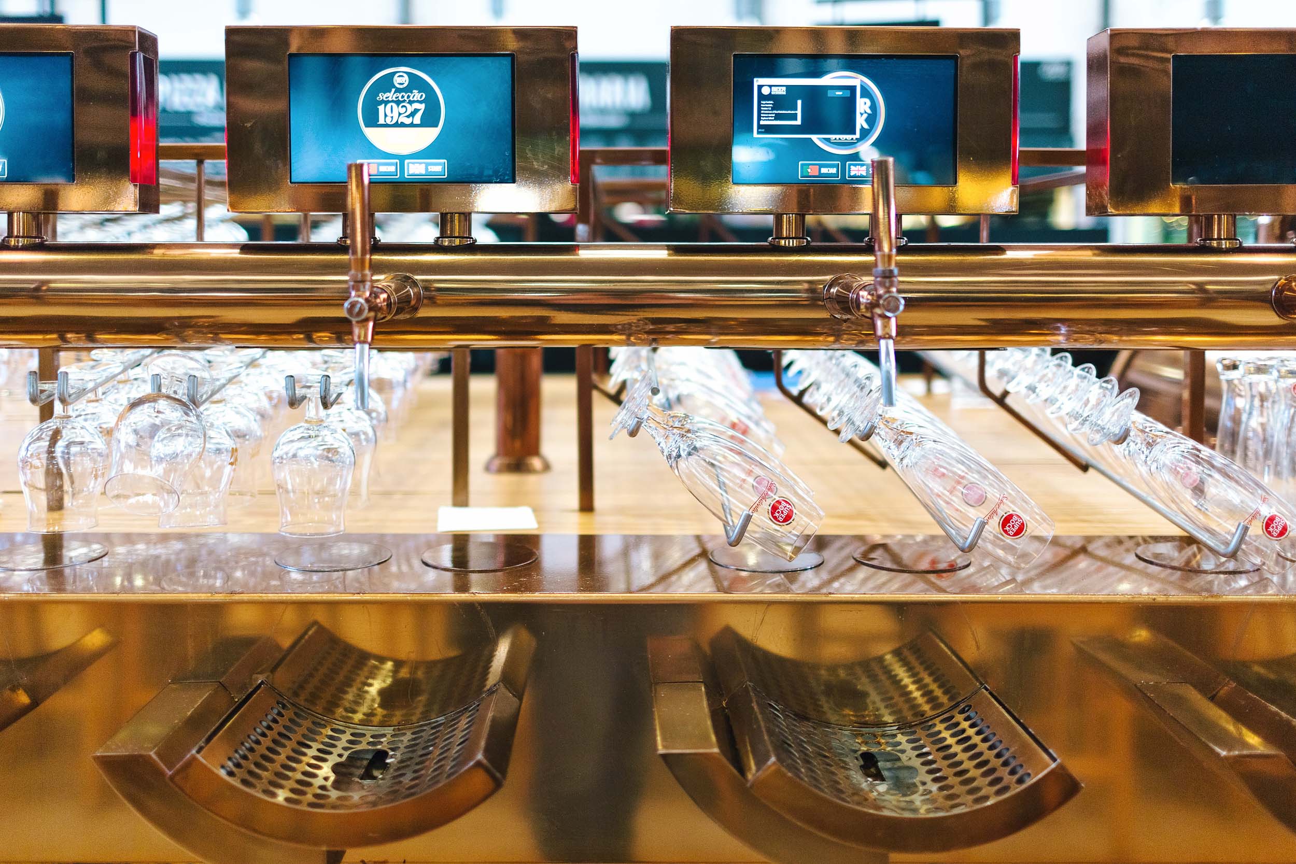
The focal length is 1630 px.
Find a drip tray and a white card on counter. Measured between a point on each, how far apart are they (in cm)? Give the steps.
Drip tray: pixel (883, 749), depth ≈ 131.2 cm
White card on counter: pixel (485, 518), depth ≈ 163.4 cm
Offset across the image ≈ 39.2 cm
Depth offset = 163.4 − 131.2 = 32.2 cm
Straight-line distance = √(offset across the image² + depth offset²) = √(39.2² + 32.2²) = 50.7 cm
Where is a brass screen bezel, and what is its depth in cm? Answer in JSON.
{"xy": [717, 118], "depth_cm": 135.5}
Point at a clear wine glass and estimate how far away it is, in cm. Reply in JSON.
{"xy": [312, 476], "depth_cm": 147.5}
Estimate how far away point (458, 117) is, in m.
1.353
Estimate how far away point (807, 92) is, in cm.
135.3
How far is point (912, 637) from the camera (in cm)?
134.7
